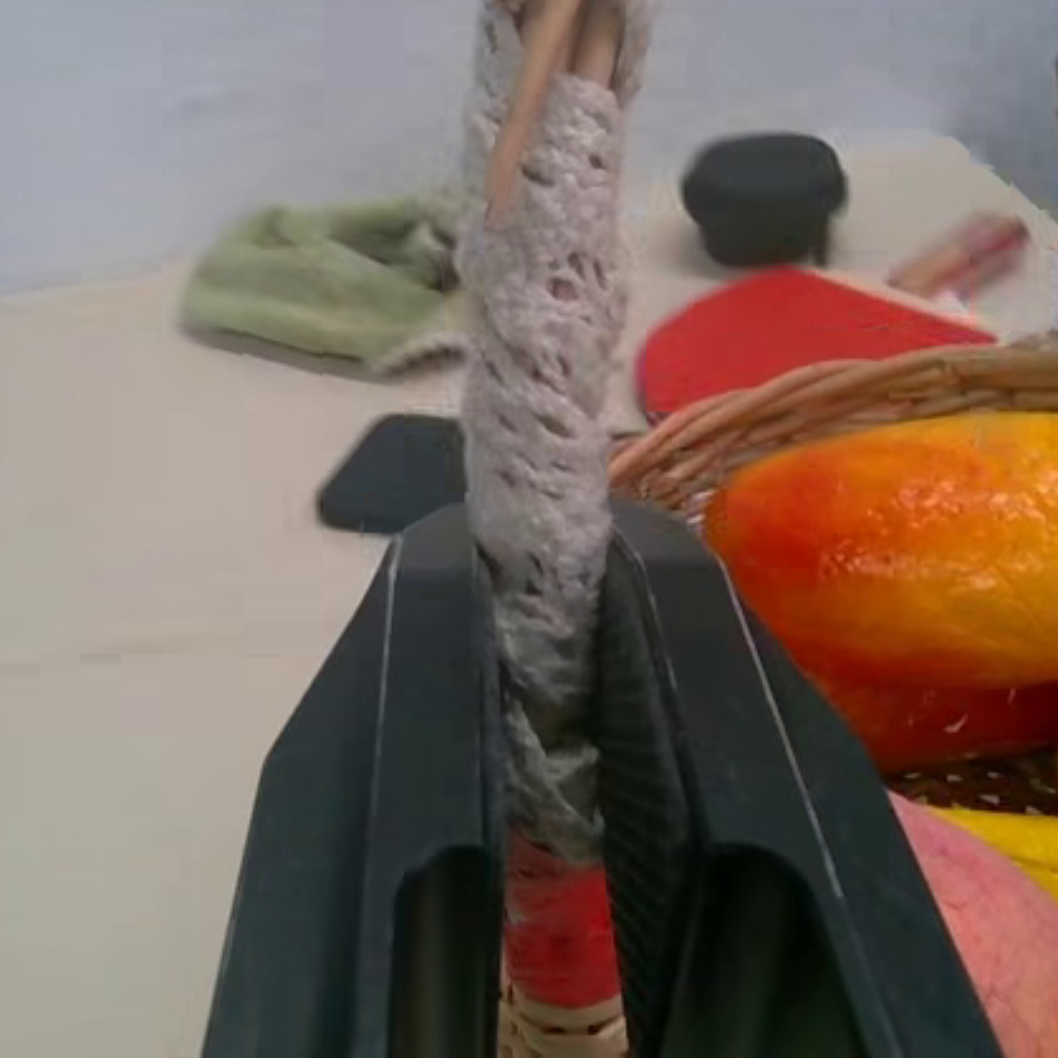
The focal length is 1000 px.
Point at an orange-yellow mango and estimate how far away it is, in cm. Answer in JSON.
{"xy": [991, 544], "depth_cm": 18.1}
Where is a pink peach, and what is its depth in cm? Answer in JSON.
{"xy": [1016, 968], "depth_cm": 12.4}
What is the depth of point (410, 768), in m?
0.062
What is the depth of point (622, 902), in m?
0.071
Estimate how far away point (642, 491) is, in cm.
25.3
